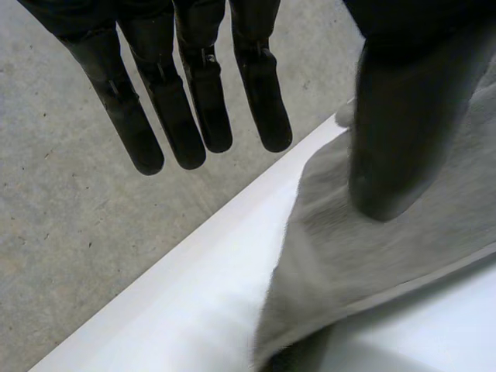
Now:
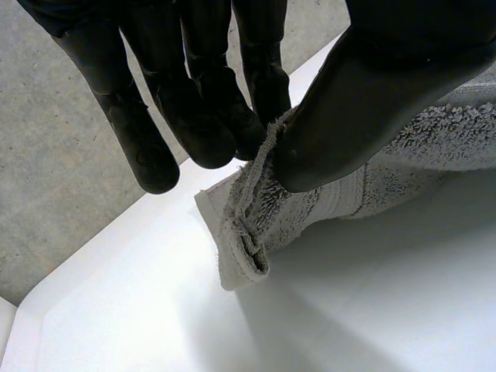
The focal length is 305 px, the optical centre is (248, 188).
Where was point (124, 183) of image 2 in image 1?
[80, 291]
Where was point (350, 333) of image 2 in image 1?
out of view
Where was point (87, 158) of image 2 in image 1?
[33, 261]
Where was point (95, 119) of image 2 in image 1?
[50, 214]
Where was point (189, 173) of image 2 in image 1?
[160, 275]
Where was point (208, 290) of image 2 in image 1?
out of view
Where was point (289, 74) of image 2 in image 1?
[281, 156]
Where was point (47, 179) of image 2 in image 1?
out of view
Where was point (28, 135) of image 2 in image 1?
out of view
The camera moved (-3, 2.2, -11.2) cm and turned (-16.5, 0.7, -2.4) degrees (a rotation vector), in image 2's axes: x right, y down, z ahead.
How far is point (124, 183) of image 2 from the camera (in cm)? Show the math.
Match in image 1: (80, 291)
Lens distortion: small
Without the rotation = (80, 291) rotated by (16.5, -0.7, 2.4) degrees = (81, 193)
Disparity in x = 81 - 124 = -43 px
Pixels from centre = 81 - 248 = -167 px
Depth = (focal length * move right - pixels from centre * move ahead) / disparity = (305 * (-3) - (-167) * (-11.2)) / (-43) = (-915 - 1870.4) / (-43) = -2785.4 / (-43) = 64.8 cm
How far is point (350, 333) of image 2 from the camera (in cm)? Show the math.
Match in image 1: out of view, so can't triangulate
Estimated depth: about 18.9 cm
